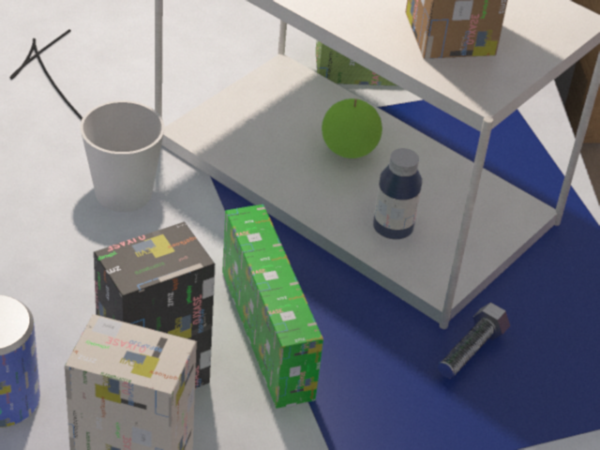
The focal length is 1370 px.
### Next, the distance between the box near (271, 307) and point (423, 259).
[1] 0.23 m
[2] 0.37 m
1

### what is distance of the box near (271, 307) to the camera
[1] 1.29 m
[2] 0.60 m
1

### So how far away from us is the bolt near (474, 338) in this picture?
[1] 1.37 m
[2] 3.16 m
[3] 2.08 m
1

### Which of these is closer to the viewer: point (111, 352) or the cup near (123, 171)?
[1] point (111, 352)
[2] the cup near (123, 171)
1

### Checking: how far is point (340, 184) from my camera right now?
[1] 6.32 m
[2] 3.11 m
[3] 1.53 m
3

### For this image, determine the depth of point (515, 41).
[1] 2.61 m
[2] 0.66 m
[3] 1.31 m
3

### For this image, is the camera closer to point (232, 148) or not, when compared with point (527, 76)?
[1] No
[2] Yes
1

